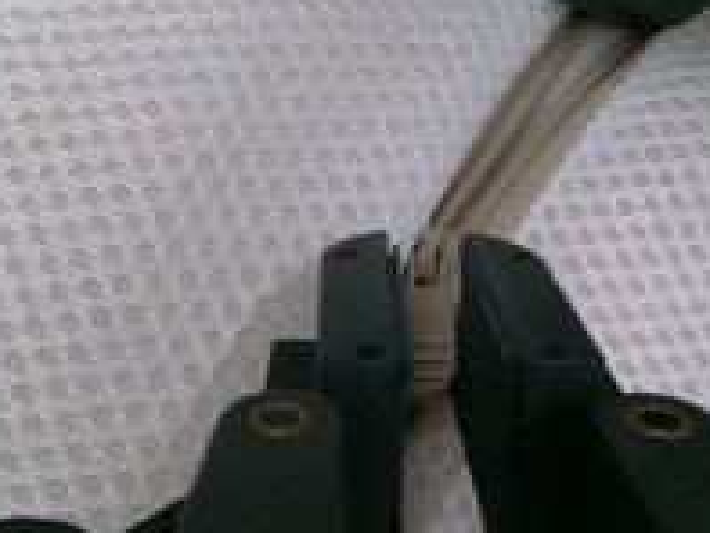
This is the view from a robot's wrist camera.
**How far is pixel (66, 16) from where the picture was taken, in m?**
Around 0.128 meters.

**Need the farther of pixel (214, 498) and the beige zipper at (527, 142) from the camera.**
The beige zipper at (527, 142).

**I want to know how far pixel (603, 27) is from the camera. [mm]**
Around 143 millimeters.

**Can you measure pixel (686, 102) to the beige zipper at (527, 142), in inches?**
Around 1.2 inches.

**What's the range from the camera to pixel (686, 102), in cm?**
Around 13.9 centimeters.

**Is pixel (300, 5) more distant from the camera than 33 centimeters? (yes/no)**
No.

